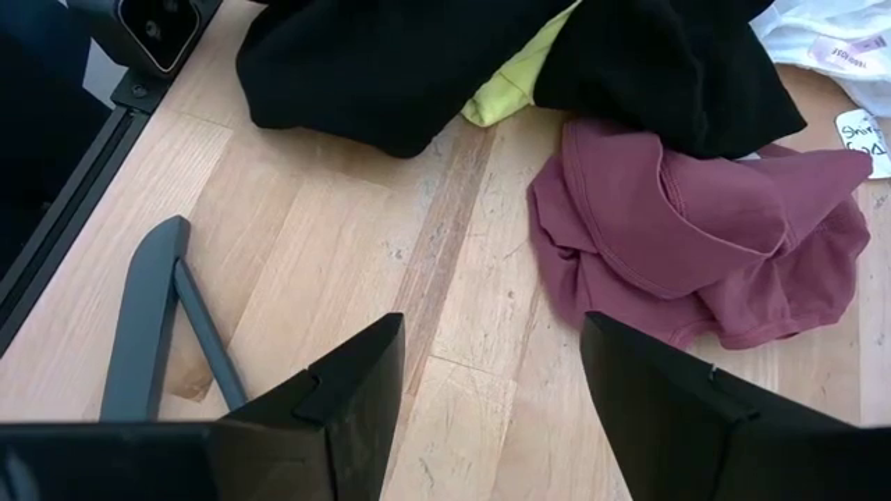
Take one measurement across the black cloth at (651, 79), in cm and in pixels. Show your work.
Actual size ~ 13.9 cm
Endpoints: (539, 79), (778, 79)
Apparent size = 778 - 539 = 239 px
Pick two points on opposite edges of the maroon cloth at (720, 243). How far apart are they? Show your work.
Actual size ~ 17.6 cm
Endpoints: (531, 221), (854, 259)
Apparent size = sqrt((854 - 531)**2 + (259 - 221)**2) = 325 px
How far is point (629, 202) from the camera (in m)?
0.209
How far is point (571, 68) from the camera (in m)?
0.225
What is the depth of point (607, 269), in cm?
23.1
